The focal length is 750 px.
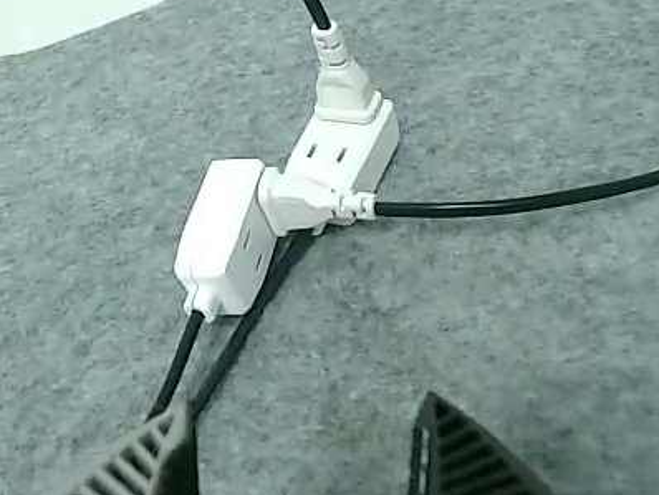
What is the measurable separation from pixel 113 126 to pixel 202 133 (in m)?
0.052

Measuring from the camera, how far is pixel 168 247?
0.953 feet

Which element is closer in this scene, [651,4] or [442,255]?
[442,255]

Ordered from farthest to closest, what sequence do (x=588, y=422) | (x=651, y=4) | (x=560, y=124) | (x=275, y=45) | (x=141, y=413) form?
1. (x=275, y=45)
2. (x=651, y=4)
3. (x=560, y=124)
4. (x=141, y=413)
5. (x=588, y=422)

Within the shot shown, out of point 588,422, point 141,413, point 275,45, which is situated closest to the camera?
point 588,422

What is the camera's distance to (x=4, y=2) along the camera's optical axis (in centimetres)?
41.3

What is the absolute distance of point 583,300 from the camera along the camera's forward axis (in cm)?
23.2

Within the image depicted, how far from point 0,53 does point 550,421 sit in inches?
14.69

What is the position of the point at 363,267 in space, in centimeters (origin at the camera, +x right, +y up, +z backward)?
(1.2, -0.7, -26.0)

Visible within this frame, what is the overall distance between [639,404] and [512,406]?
3.3cm

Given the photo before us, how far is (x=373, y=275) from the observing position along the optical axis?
0.257 metres

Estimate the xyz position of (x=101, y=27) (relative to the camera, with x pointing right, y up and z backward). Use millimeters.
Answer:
(-131, 126, -430)

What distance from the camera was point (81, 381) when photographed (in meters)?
0.252

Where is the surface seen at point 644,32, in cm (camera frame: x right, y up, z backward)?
(12.5, 8.5, -31.4)

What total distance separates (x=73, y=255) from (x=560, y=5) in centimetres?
23.3

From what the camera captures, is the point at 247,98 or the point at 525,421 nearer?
the point at 525,421

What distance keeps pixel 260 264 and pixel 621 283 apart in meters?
0.113

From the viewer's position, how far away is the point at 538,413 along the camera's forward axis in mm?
210

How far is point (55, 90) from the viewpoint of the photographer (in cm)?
39.4

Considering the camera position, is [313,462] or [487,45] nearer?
[313,462]

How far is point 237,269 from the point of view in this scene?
239mm

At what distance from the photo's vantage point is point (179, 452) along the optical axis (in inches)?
4.22

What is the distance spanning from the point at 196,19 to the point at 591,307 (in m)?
0.275
